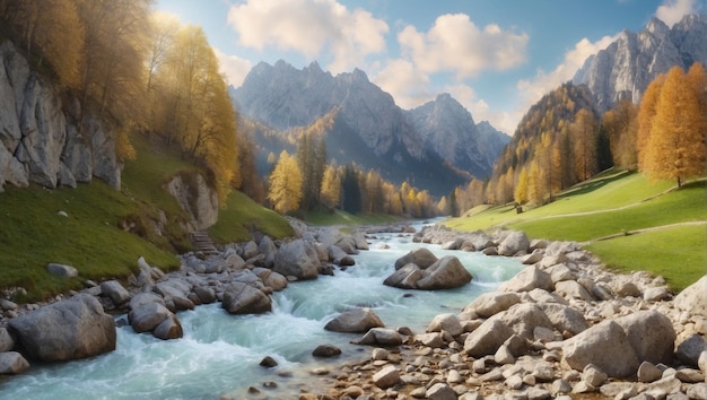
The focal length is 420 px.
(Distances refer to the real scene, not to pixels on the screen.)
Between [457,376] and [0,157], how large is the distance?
2905 centimetres

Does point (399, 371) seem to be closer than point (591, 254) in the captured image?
Yes

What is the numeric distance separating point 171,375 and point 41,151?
23.0m

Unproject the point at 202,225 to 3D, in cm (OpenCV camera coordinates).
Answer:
(-1624, 274, 4522)

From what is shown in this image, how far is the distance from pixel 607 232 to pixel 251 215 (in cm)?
4290

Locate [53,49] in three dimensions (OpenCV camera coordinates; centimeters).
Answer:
(-2275, -1144, 3186)

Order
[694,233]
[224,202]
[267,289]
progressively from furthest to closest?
[224,202] > [694,233] > [267,289]

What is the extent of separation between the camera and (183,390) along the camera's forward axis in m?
14.0

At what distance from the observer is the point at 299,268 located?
34.4m

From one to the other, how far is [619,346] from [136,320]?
1970 cm

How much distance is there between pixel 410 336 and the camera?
19.6 meters

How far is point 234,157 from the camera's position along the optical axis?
5366 cm

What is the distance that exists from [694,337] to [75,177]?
39.0 meters

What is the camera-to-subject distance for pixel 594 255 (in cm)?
3700

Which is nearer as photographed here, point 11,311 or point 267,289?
point 11,311

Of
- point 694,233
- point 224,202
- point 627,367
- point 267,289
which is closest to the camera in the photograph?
point 627,367

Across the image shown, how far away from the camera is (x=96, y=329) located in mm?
16922

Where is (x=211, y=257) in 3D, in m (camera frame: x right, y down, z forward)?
(-12.88, 5.18, 38.16)

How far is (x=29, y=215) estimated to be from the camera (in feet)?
81.4

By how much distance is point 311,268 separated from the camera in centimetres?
3488

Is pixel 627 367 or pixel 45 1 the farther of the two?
pixel 45 1

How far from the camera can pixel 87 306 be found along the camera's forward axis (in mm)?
17219

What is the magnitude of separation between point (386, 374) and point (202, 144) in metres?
45.5
